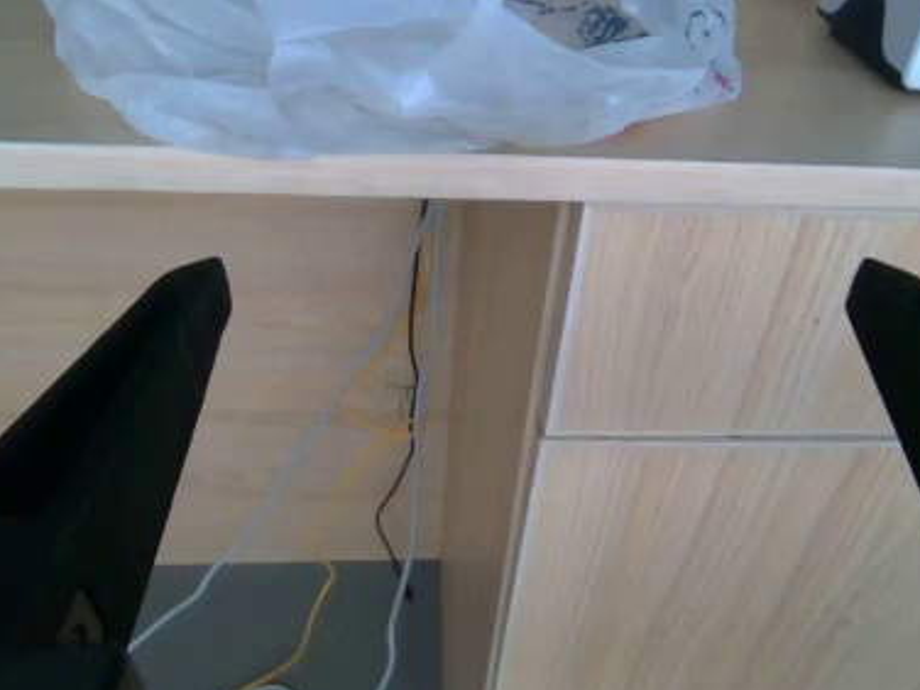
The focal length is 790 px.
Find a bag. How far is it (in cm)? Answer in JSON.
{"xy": [402, 89], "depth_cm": 21.4}
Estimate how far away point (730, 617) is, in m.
0.48
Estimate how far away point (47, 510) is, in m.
0.08
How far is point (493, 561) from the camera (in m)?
0.51
